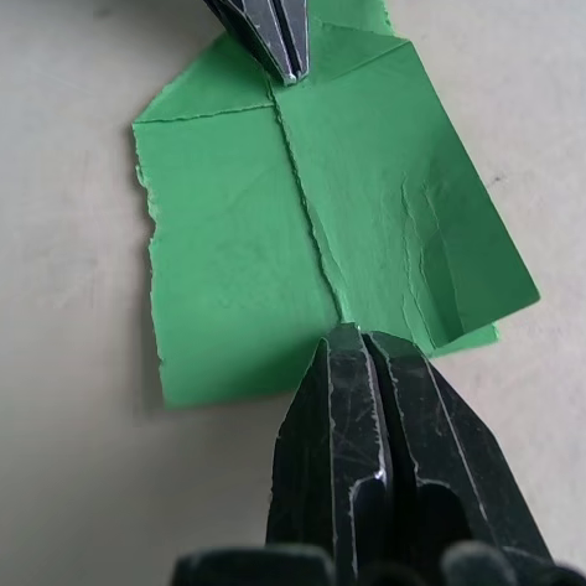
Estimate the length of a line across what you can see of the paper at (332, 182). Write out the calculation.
True size: about 7.9 cm
Edges: (156, 224), (463, 152)
Apparent size = sqrt((463 - 156)^2 + (224 - 152)^2) = 315 px
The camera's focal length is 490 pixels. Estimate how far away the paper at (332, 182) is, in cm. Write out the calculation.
Distance = focal length * true size / apparent size = 490 * 7.9 / 315 = 12.3 cm
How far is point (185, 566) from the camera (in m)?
0.045
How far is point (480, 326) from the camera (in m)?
0.107
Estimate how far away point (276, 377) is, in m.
0.106
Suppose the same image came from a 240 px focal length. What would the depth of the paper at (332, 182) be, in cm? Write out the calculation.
Distance = focal length * true size / apparent size = 240 * 7.9 / 315 = 6.0 cm
